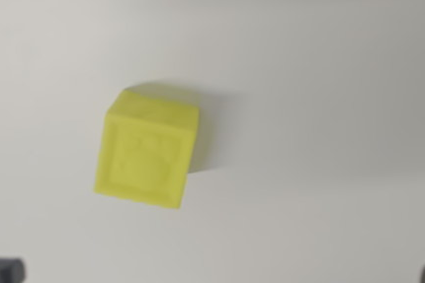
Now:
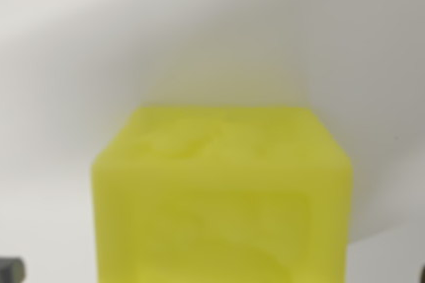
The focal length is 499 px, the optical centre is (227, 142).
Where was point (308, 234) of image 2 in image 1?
[176, 153]
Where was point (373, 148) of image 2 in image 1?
[223, 130]
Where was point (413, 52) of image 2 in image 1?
[246, 93]
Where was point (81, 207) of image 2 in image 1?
[88, 130]
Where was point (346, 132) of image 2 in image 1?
[213, 121]
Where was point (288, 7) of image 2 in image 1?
[197, 62]
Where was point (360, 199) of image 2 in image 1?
[214, 151]
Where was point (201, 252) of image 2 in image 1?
[138, 152]
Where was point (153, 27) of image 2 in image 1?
[137, 57]
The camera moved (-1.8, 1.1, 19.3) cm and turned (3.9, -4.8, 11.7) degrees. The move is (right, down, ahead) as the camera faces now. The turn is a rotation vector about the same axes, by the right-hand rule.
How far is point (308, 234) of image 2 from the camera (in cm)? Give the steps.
Match in image 1: (176, 153)
Lens distortion: small
Corrected for the turn = (176, 153) rotated by (-3.9, 4.8, -11.7) degrees = (224, 193)
Disparity in x = 224 - 308 = -84 px
Pixels from centre = 224 - 227 = -3 px
Depth = (focal length * move right - pixels from centre * move ahead) / disparity = (499 * (-1.8) - (-3) * 19.3) / (-84) = (-898.2 - (-57.9)) / (-84) = -840.3 / (-84) = 10.0 cm
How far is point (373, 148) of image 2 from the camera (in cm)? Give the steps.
Match in image 1: (223, 130)
Lens distortion: small
Corrected for the turn = (223, 130) rotated by (-3.9, 4.8, -11.7) degrees = (266, 161)
Disparity in x = 266 - 373 = -107 px
Pixels from centre = 266 - 227 = 39 px
Depth = (focal length * move right - pixels from centre * move ahead) / disparity = (499 * (-1.8) - 39 * 19.3) / (-107) = (-898.2 - 752.7) / (-107) = -1650.9 / (-107) = 15.4 cm
